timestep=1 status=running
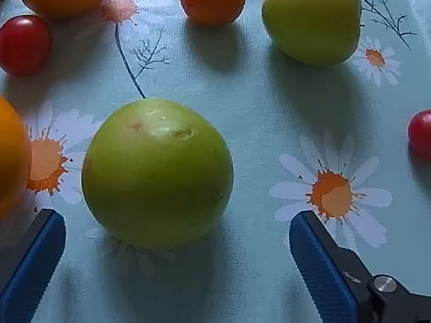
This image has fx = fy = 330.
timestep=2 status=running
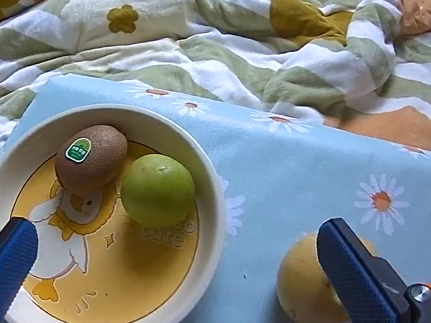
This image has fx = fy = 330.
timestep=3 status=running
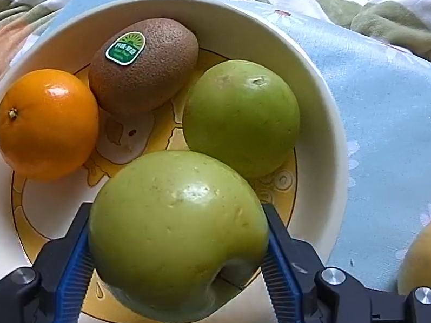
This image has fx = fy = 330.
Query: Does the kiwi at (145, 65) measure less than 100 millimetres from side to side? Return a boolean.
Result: true
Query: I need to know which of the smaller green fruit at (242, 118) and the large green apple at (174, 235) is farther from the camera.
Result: the smaller green fruit
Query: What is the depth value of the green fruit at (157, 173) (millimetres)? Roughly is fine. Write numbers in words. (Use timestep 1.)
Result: ninety-three millimetres
